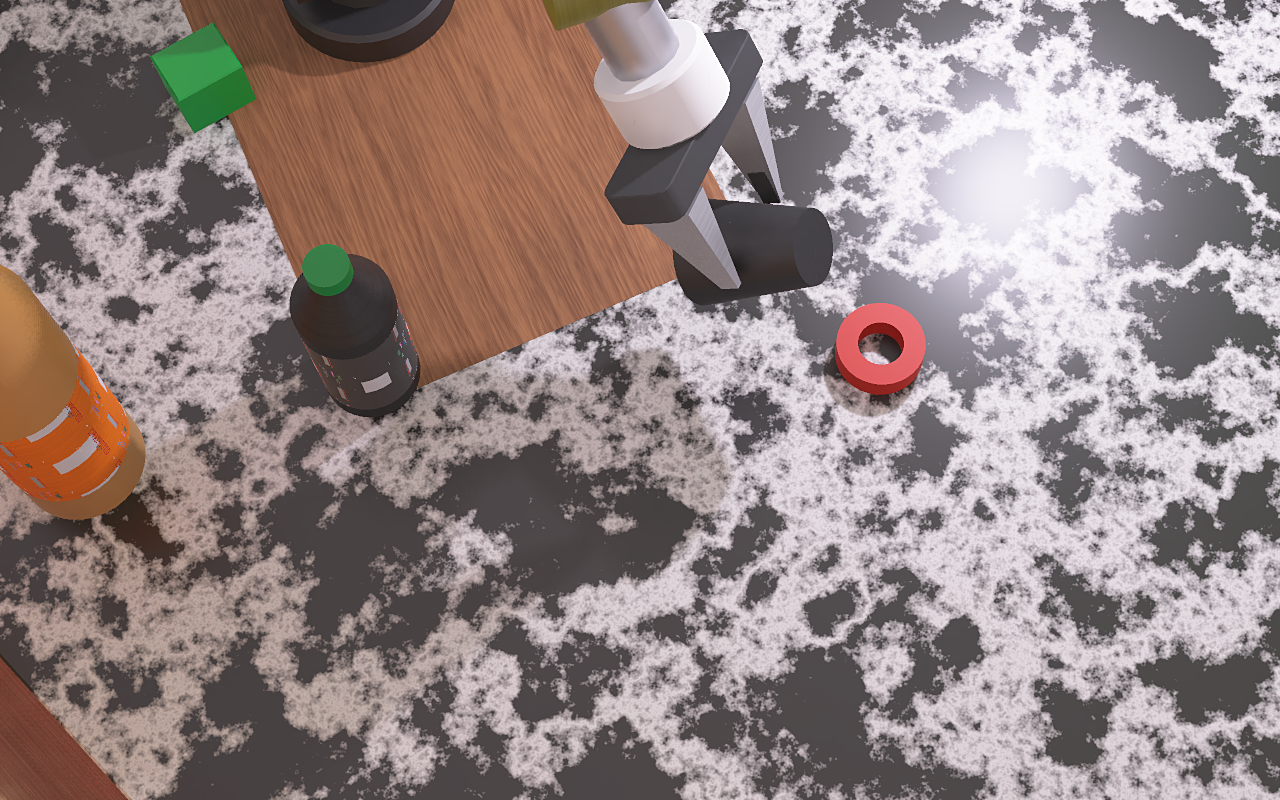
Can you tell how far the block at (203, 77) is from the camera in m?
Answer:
1.43 m.
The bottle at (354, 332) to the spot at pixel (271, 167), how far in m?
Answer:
0.25 m.
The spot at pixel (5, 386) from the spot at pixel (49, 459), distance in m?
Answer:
0.11 m.
